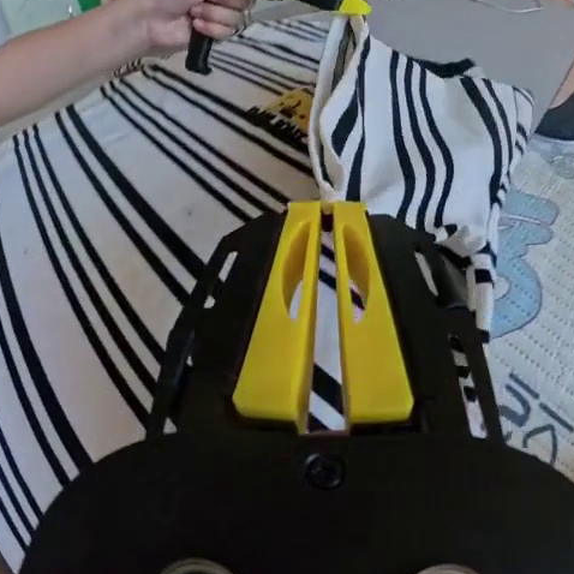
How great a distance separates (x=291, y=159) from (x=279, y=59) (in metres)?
0.221

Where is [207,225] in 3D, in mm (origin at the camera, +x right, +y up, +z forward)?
(-66, 49, 271)

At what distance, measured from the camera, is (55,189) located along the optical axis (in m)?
0.318

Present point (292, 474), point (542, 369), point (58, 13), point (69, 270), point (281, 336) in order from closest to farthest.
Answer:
1. point (292, 474)
2. point (281, 336)
3. point (542, 369)
4. point (69, 270)
5. point (58, 13)

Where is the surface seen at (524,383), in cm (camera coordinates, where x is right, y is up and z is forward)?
(15.1, -7.1, 18.7)

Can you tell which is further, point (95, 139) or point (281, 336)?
point (95, 139)

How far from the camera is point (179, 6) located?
0.208 m

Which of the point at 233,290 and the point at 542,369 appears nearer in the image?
the point at 233,290

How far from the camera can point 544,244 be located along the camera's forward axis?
23.0cm

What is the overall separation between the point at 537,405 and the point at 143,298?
282 mm

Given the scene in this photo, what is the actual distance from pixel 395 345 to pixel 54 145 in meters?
0.474

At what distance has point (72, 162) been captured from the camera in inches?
13.27

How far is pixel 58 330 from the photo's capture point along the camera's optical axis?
0.785 ft

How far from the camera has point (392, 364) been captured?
0.227ft

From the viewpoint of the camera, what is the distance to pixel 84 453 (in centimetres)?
19.7

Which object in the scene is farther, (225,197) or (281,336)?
(225,197)

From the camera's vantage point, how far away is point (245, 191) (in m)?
0.283

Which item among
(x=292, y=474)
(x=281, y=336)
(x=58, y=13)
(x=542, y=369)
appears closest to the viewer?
(x=292, y=474)

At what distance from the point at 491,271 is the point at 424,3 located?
2.307 feet

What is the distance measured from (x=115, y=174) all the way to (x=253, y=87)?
19.6cm

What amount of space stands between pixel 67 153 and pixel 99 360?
0.277 metres

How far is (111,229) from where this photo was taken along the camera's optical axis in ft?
0.920

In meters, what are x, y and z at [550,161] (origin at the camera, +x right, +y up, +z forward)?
(0.278, 0.120, 0.270)
